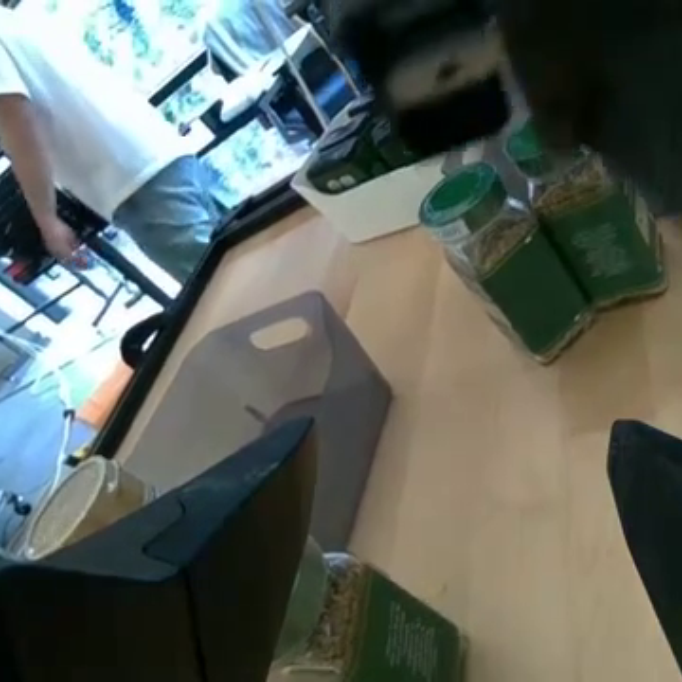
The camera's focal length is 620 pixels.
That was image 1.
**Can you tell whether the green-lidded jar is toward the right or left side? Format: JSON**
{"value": "right"}

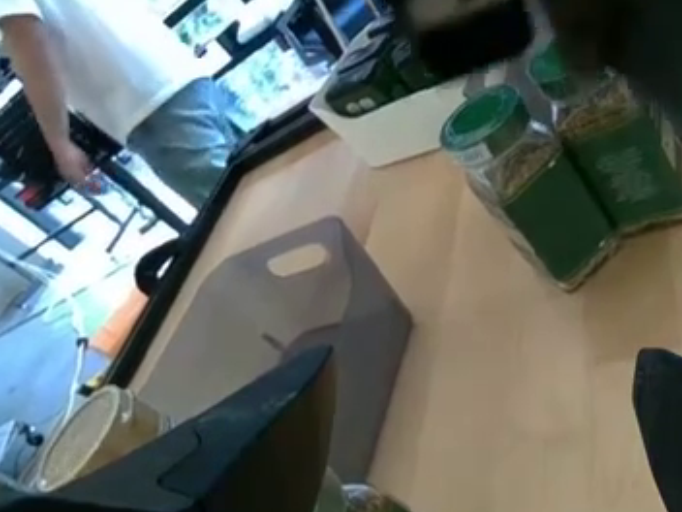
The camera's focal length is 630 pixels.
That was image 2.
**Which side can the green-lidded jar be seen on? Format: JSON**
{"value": "right"}

